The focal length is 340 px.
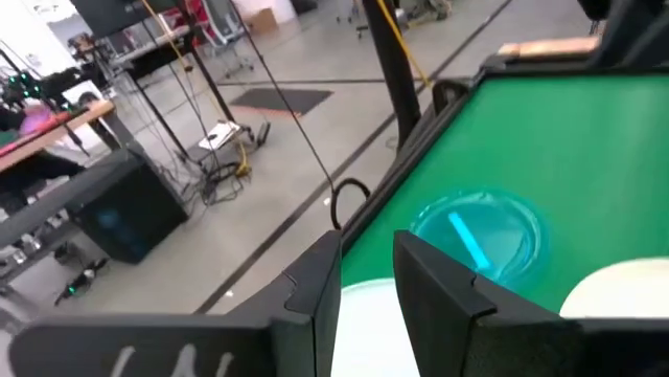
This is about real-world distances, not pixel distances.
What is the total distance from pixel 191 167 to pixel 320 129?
1106 millimetres

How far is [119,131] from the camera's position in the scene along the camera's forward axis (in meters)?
2.130

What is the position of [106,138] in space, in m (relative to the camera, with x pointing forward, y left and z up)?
(2.203, 1.518, 0.351)

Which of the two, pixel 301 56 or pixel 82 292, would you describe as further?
pixel 301 56

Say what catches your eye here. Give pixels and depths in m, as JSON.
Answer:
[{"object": "pale blue plate", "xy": [365, 325], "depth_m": 0.343}]

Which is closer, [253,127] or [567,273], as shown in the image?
[567,273]

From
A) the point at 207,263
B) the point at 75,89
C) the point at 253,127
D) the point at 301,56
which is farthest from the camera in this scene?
the point at 301,56

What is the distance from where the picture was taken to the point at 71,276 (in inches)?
83.30

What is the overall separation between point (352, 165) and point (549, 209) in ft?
5.824

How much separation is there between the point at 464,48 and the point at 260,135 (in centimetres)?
198.1

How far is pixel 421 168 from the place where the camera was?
0.529m

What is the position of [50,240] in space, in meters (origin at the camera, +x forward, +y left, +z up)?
(2.025, 1.733, -0.290)

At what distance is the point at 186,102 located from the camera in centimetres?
413.4

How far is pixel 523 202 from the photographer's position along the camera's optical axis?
406 mm

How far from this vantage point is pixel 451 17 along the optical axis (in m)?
3.833

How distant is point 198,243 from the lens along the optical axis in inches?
79.44

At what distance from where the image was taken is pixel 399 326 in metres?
0.331

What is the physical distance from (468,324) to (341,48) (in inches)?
179.81
